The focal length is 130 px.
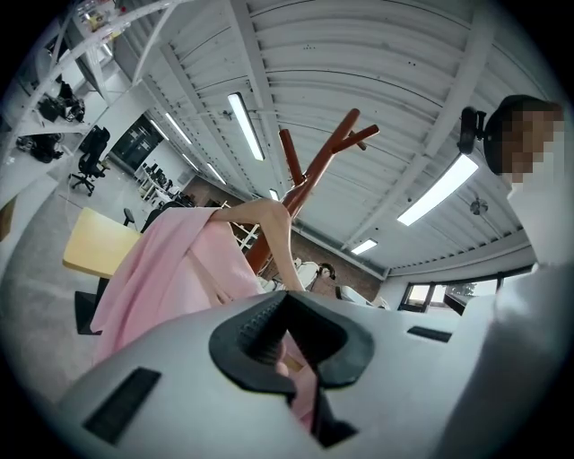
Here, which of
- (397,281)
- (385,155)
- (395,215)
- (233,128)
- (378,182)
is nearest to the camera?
(385,155)

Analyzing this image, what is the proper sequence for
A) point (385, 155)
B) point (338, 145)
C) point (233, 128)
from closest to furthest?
1. point (338, 145)
2. point (385, 155)
3. point (233, 128)

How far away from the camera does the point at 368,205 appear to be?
2.239 m

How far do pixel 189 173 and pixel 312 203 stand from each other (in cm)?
531.3

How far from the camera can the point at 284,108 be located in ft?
4.849

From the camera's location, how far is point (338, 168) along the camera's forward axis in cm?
194.9

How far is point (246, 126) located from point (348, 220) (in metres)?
2.882

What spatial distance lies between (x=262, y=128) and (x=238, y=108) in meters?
0.676

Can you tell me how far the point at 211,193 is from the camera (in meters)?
4.801

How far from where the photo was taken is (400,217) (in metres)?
1.475

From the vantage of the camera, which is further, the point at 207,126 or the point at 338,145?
the point at 207,126

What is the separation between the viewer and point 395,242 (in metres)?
2.550

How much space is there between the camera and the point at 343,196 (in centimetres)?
249.5

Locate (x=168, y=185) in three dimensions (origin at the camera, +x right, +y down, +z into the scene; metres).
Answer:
(-4.369, -1.615, 3.966)

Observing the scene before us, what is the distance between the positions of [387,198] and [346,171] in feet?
2.419

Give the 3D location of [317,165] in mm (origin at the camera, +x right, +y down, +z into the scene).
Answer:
(60, -122, 244)

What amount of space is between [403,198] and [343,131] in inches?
81.63

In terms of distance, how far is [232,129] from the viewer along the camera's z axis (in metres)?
2.430

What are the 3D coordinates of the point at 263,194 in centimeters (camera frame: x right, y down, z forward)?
(-75.3, -114.3, 437.0)

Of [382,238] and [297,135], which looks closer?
[297,135]

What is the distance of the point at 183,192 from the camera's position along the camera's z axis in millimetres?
4882

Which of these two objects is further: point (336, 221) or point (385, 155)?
point (336, 221)

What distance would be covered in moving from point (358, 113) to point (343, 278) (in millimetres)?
4678
